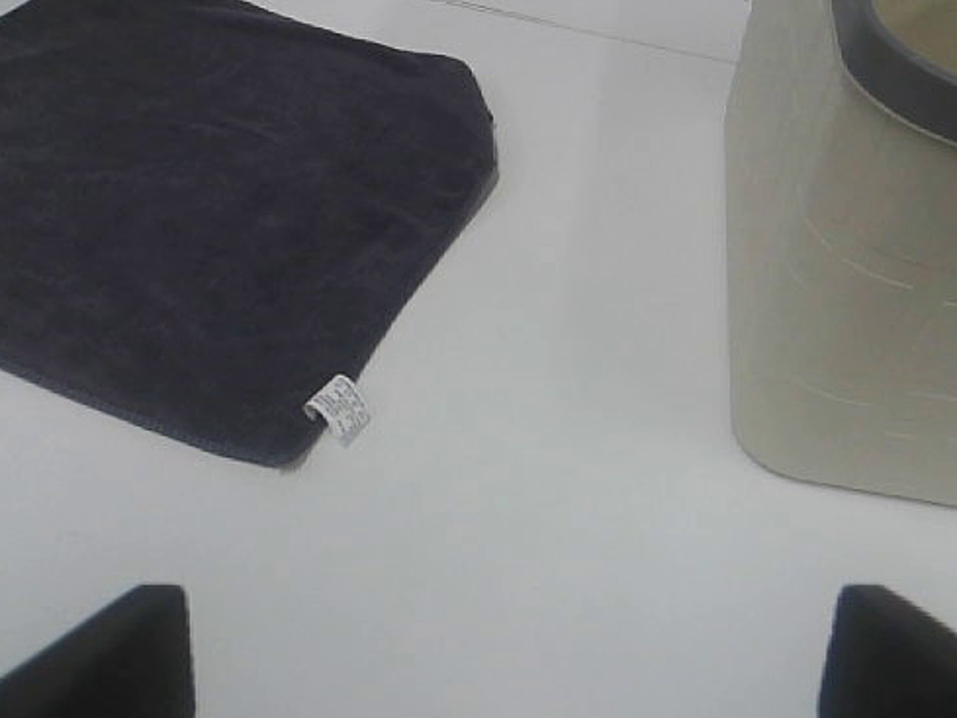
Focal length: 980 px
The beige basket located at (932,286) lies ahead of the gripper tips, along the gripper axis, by 9.2 in.
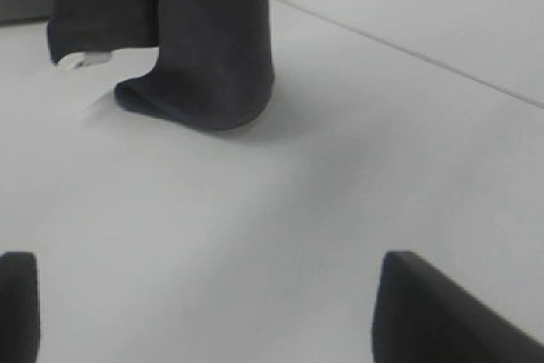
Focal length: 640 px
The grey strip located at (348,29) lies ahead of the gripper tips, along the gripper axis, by 14.2 in.
